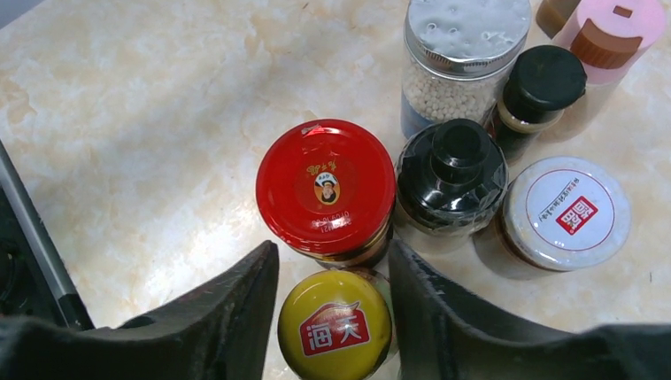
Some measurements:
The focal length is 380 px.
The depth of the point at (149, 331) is 7 centimeters.
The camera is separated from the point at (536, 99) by 21 centimeters.
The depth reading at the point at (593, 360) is 3 centimeters.
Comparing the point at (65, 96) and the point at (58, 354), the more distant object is the point at (65, 96).
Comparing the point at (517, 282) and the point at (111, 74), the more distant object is the point at (111, 74).
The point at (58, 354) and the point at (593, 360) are 5 centimeters apart.
